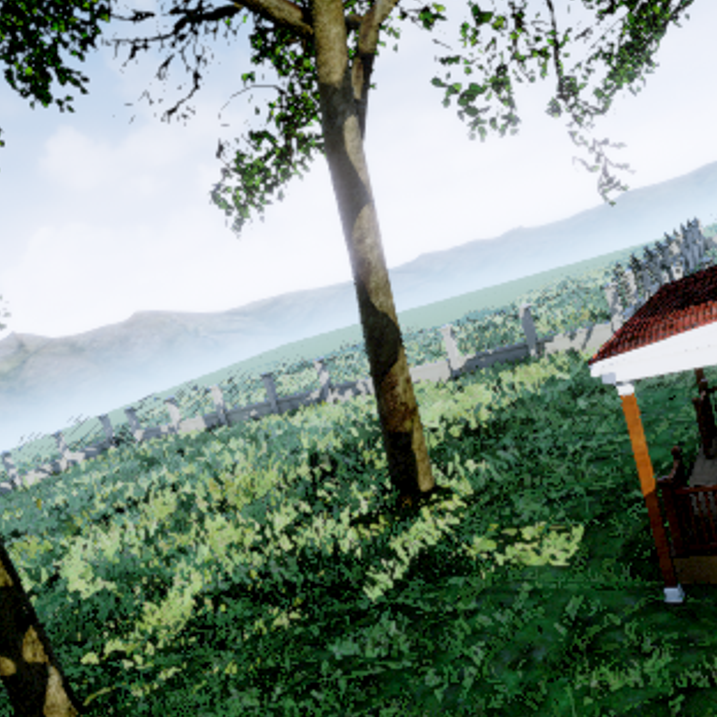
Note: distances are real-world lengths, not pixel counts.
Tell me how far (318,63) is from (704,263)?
52.9 ft

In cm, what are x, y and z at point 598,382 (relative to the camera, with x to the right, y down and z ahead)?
(701, 84, 2173)

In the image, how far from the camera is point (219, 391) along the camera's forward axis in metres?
36.8

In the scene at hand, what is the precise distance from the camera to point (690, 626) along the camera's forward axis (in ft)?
27.1

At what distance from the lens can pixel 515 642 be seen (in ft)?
29.3

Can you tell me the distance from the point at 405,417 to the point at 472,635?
248 inches

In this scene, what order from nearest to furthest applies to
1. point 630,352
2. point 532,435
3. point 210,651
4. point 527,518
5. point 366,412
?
point 630,352
point 210,651
point 527,518
point 532,435
point 366,412

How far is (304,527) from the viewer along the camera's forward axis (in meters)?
16.0

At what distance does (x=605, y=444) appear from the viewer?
52.5 feet

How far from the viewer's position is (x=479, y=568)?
1136 cm

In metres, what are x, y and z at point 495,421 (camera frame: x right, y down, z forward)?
(3.64, 1.81, 19.70)

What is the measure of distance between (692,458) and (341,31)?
10.3 meters

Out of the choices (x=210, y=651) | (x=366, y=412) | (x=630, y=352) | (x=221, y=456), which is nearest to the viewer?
(x=630, y=352)

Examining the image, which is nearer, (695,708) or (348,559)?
(695,708)

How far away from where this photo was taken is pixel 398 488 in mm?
15641

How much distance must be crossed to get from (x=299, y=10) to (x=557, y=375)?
46.1ft

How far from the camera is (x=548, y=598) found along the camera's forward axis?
32.5ft

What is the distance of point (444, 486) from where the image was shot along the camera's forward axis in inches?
641

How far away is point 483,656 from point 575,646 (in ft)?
3.61

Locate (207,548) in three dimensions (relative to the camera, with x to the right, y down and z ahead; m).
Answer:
(-3.48, 4.44, 16.48)

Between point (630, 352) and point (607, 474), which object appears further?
point (607, 474)

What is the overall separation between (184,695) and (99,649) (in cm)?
373
